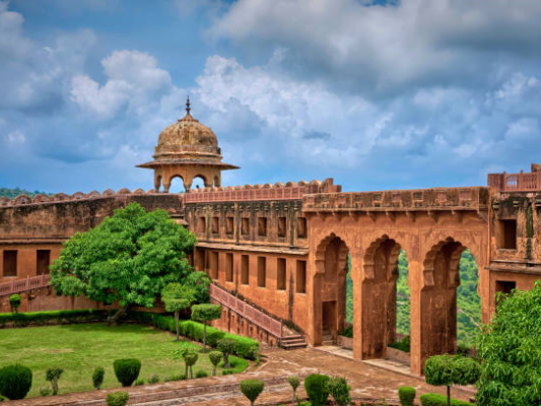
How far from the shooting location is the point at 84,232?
37882 millimetres

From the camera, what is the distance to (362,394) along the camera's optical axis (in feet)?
73.4

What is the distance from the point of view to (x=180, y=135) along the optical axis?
44898 millimetres

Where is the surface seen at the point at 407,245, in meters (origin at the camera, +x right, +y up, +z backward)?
(5.10, -1.57, -25.50)

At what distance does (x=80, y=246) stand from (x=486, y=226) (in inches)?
857

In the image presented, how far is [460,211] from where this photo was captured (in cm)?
2318

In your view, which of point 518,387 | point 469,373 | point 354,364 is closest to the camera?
point 518,387

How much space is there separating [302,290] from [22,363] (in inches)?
492

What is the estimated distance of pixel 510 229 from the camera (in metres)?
22.4

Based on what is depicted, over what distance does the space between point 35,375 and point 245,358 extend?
8.04m

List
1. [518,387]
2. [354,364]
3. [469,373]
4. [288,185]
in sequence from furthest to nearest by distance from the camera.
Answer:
[288,185] → [354,364] → [469,373] → [518,387]

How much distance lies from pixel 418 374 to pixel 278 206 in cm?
1167

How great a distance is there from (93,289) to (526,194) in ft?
72.7

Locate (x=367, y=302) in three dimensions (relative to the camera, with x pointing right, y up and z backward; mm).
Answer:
(4002, -4106, -28165)

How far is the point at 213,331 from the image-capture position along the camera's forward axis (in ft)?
102

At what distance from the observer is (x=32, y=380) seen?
24.7 meters

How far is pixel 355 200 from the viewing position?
91.1ft

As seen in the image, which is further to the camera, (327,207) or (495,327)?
(327,207)

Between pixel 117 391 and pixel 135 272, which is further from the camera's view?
pixel 135 272

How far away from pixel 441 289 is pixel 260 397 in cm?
829

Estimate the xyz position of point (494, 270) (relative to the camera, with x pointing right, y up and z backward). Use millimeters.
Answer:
(7213, -2171, -21980)

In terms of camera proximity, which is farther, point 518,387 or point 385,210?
point 385,210

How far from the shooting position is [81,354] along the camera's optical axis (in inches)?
1155
